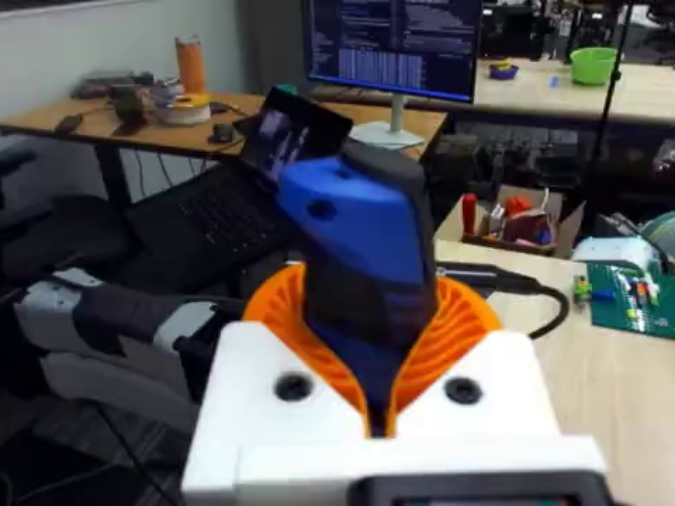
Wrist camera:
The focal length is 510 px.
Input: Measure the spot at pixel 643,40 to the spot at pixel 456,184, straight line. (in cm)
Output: 411.2 centimeters
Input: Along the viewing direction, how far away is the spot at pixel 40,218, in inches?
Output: 60.9 inches
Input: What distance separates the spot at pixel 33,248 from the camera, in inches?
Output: 76.0 inches
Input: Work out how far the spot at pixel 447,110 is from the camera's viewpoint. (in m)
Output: 2.067 meters
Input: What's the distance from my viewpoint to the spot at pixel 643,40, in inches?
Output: 207.7 inches
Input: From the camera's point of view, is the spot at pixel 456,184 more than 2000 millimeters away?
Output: yes
